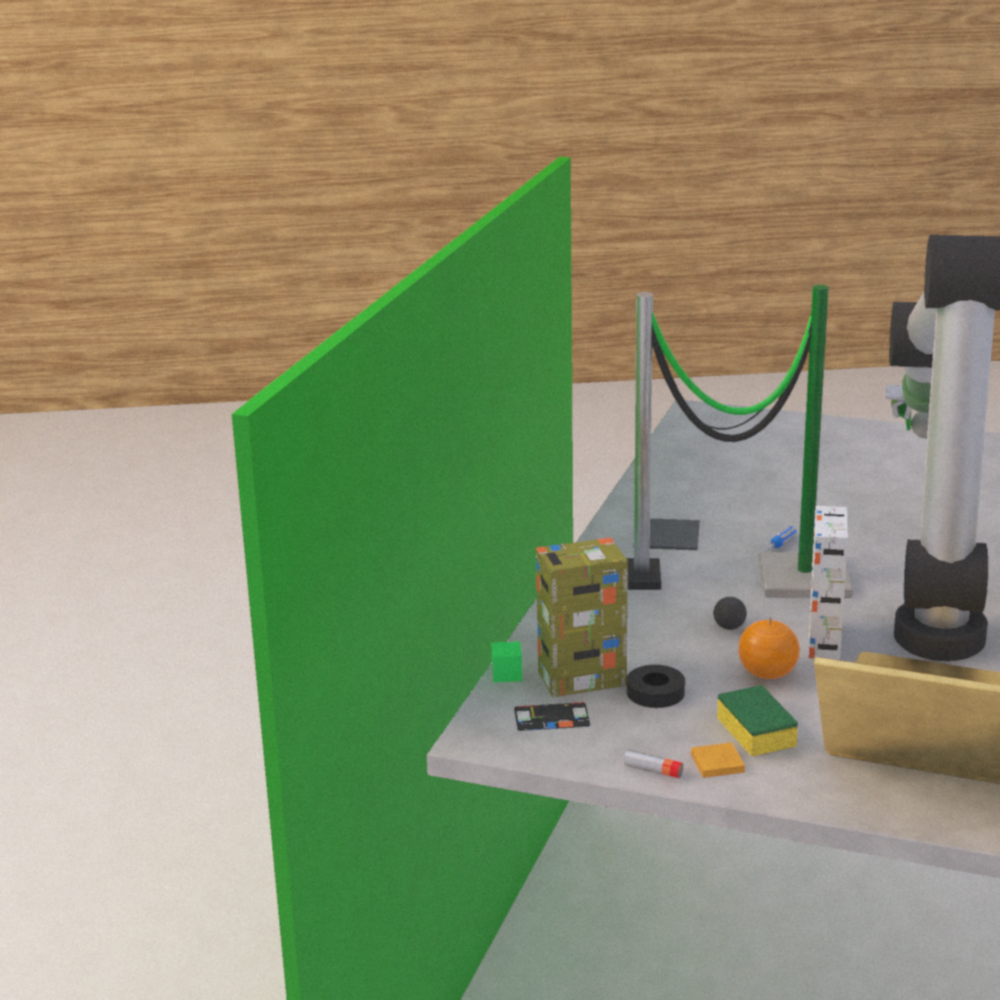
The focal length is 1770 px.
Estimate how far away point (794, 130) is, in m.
5.105
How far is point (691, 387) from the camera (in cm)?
227.4
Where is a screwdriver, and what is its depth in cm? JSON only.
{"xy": [782, 538], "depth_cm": 246.8}
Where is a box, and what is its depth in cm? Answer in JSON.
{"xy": [828, 582], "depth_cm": 214.7}
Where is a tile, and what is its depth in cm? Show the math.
Location: (717, 760)
Endpoints: (695, 762), (740, 757)
Apparent size = √((740 - 695)² + (762 - 757)²) = 45 px
Real size ≈ 5.1 cm
Depth = focal length × real size / apparent size = 1770 × 5.1 / 45 = 200.6 cm
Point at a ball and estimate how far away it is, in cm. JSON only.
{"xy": [730, 613], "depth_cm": 224.0}
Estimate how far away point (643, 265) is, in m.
5.235
